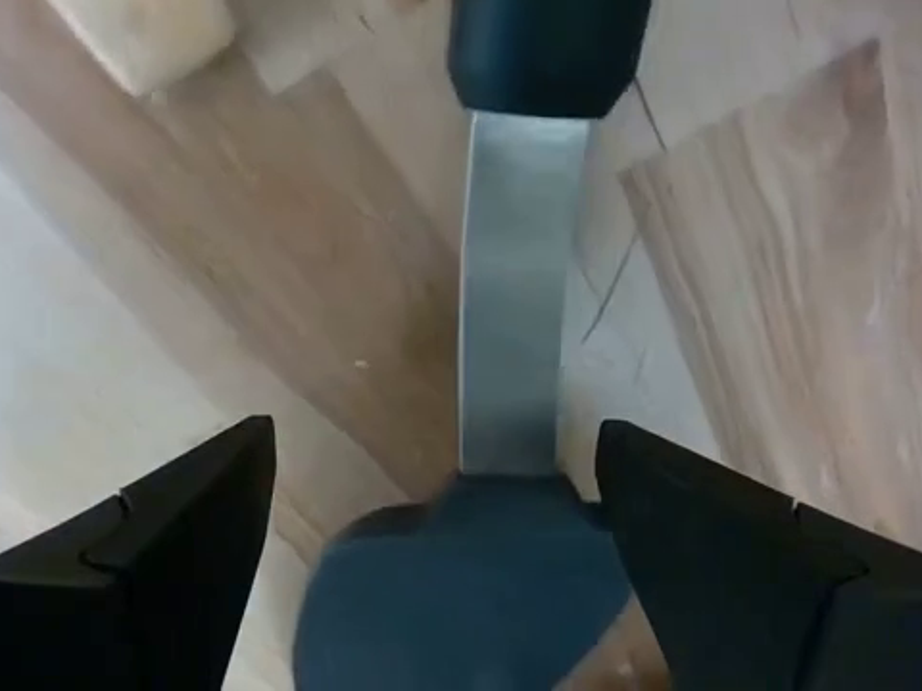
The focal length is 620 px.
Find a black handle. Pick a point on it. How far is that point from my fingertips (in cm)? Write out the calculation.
Where the fingertips would meet: pixel (444, 459), depth: about 11.0 cm
Black handle: pixel (542, 58), depth: about 8.2 cm
Forward = object depth - fingertip depth = 8.2 - 11.0 = -2.8 cm
Right of the fingertips: about 1.1 cm
Down from the fingertips: about -5.8 cm
Total distance = sqrt(forward^2 + right^2 + down^2) = sqrt((-2.8)^2 + 1.1^2 + (-5.8)^2) = 6.5 cm
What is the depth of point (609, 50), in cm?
8.3
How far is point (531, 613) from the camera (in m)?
0.113
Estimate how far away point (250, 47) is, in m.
0.096
